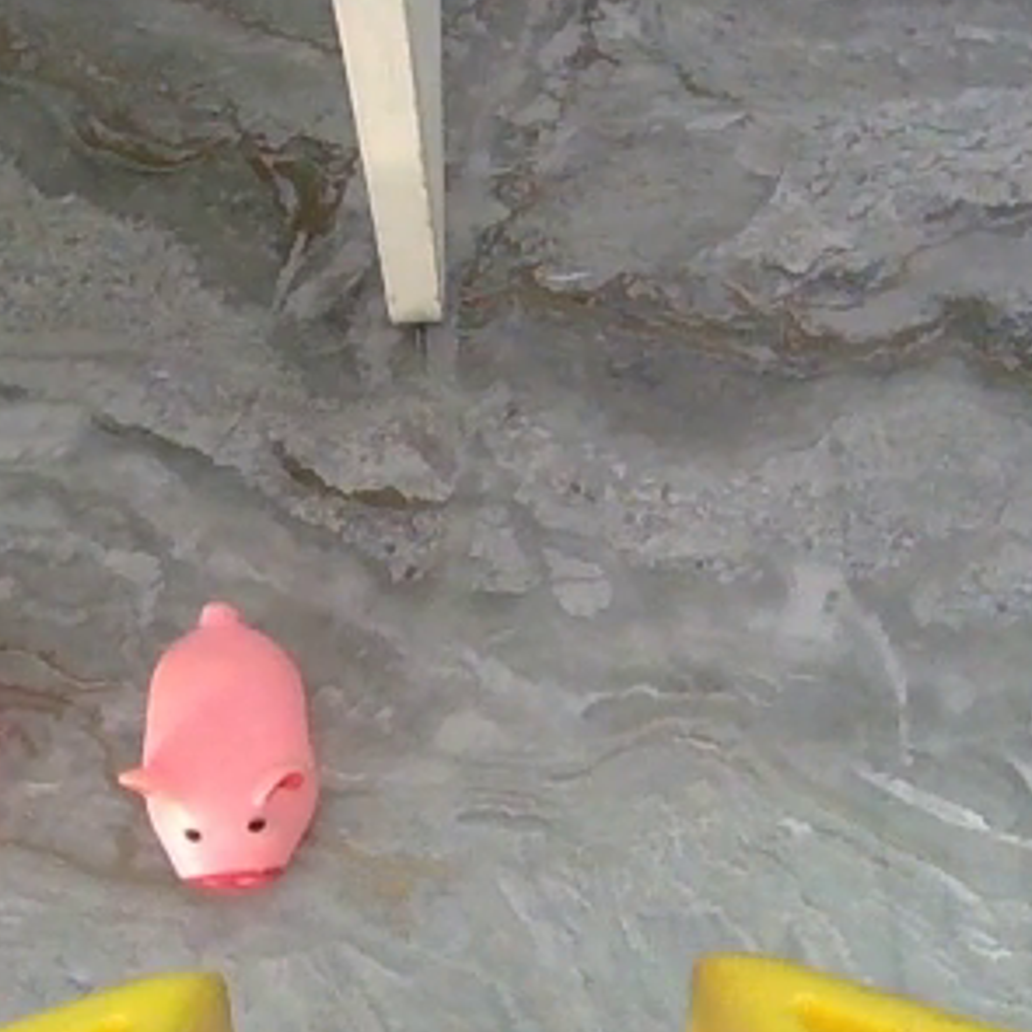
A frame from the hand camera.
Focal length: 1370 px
Prompt: Should the pink pig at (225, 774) be moved right or left so that it lands in the horizontal middle of the photo?
1: right 2: left
Response: 1

Prompt: In the robot's view, is the pink pig wider than 0.02 m?
1: Yes 2: No
Response: 1

